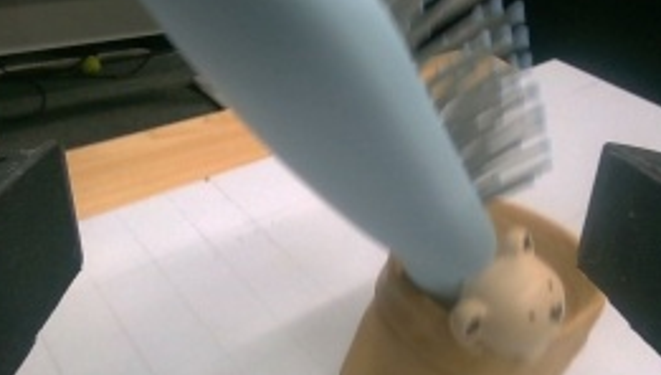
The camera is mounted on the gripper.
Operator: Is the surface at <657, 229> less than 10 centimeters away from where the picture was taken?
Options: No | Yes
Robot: Yes
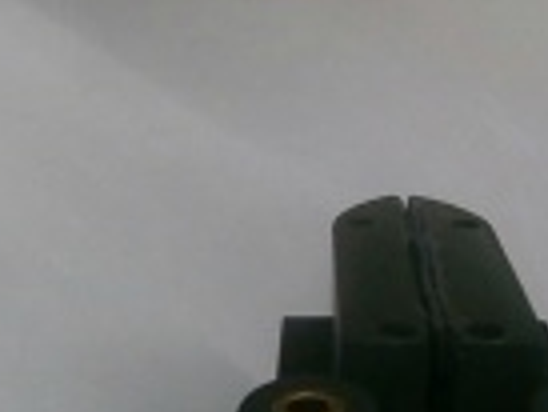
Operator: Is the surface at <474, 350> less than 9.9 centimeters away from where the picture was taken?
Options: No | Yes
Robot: Yes
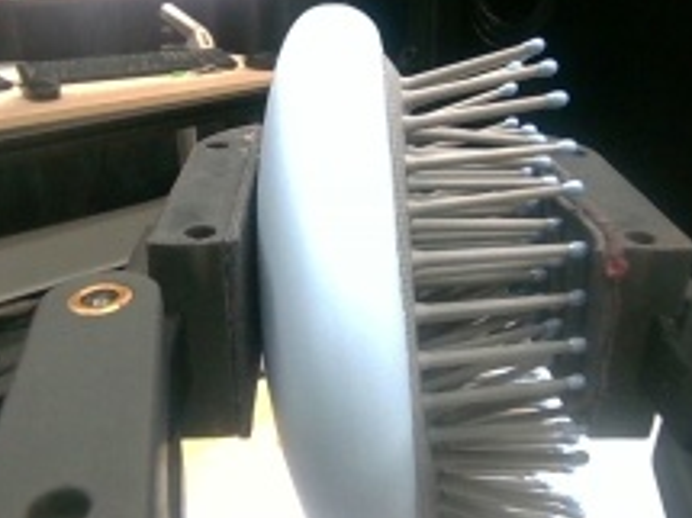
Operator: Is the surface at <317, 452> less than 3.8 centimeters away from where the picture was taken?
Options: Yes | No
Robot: No
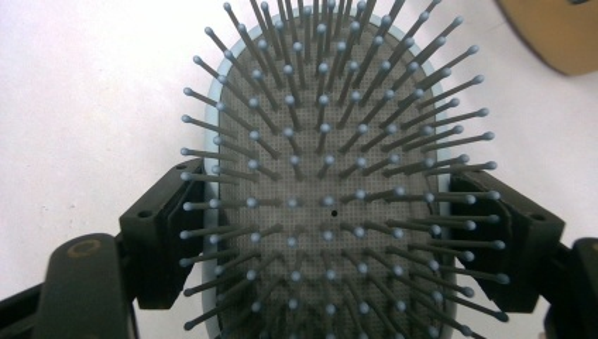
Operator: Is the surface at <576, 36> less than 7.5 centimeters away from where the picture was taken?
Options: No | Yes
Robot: No
